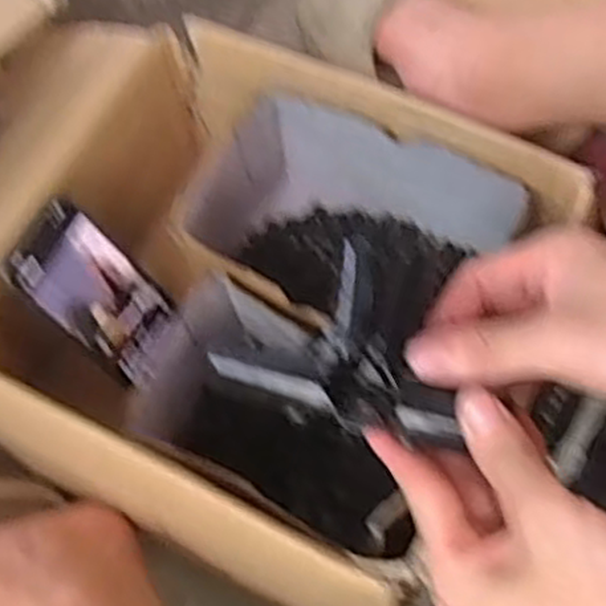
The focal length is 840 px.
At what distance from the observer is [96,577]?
0.471 metres

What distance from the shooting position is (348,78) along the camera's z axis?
0.585 metres

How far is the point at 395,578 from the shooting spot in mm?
421

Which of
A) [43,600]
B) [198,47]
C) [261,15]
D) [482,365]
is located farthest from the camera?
[261,15]

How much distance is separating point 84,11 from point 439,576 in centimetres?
69.2

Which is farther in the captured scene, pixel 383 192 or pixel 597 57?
pixel 383 192

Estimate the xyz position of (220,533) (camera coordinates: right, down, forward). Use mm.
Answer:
(-46, 129, 470)

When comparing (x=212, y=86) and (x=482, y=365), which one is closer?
(x=482, y=365)

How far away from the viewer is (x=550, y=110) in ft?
1.928

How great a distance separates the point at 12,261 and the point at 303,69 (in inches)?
9.47

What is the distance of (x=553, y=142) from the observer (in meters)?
0.667

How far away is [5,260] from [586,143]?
0.440 metres

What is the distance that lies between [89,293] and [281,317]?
0.440 ft

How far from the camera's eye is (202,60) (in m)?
0.630

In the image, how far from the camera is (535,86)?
0.585 metres

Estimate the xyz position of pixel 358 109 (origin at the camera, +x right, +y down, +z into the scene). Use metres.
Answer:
(0.039, -0.135, 0.591)

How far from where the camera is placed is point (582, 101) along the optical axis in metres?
0.575

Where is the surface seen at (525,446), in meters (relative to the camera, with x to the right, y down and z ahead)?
(0.087, 0.056, 0.330)

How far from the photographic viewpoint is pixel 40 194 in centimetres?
57.0

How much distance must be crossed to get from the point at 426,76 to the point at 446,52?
0.022 meters

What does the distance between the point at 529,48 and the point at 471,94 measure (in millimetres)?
51

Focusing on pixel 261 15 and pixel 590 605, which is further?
pixel 261 15

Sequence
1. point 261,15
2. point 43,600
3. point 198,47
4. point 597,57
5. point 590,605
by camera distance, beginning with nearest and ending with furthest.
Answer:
1. point 590,605
2. point 43,600
3. point 597,57
4. point 198,47
5. point 261,15
